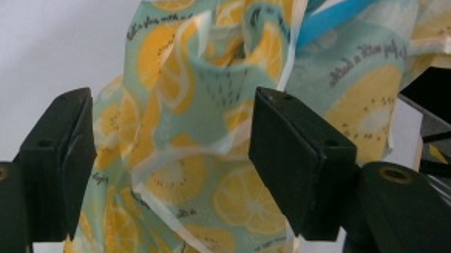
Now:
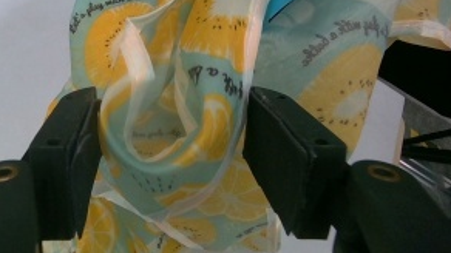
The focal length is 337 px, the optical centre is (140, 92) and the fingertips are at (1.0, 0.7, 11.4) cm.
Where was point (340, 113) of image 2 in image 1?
[364, 128]
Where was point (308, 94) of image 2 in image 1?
[334, 112]
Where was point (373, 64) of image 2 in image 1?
[393, 82]
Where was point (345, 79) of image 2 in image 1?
[368, 97]
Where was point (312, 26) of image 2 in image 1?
[338, 51]
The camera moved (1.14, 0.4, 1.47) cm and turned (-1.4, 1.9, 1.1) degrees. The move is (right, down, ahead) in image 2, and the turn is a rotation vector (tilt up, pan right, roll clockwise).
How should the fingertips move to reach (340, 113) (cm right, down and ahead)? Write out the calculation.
Match in image 1: (364, 128)
Lens distortion: small
Corrected for the turn = (364, 128) rotated by (1.4, -1.9, -1.1) degrees = (348, 115)
Parallax in x = 348 − 340 = 8 px, too small to triangulate
Depth by eye ≈ 11.8 cm
Right of the camera = (x − centre x) × depth ÷ focal length = (340 − 140) × 11.8 ÷ 337 = 7.0 cm
Down from the camera = (y − centre y) × depth ÷ focal length = (113 − 92) × 11.8 ÷ 337 = 0.7 cm
Offset = (right, down, depth) − fingertips = (7.0, 0.7, 11.8) − (1.0, 0.7, 11.4) = (6.0, 0.0, 0.4) cm
Between the fingers? no
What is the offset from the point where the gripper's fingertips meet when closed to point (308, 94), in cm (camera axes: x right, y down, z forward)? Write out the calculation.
Match in image 1: (334, 112)
Lens distortion: small
Corrected for the turn = (334, 112) rotated by (1.4, -1.9, -1.1) degrees = (319, 100)
Parallax in x = 319 − 308 = 11 px
Pixels from centre = 319 − 140 = 179 px
Depth = (focal length × move right − pixels from centre × move ahead) ÷ parallax = (337 × 1.14 − 179 × 1.47) ÷ 11 = (384.18 − 263.13) ÷ 11 = 121.05 ÷ 11 = 11.0 cm
Right of the camera = (x − centre x) × depth ÷ focal length = (308 − 140) × 11.0 ÷ 337 = 5.5 cm
Down from the camera = (y − centre y) × depth ÷ focal length = (94 − 92) × 11.0 ÷ 337 = 0.1 cm
Offset = (right, down, depth) − fingertips = (5.5, 0.1, 11.0) − (1.0, 0.7, 11.4) = (4.5, -0.6, -0.4) cm
Between the fingers? maybe
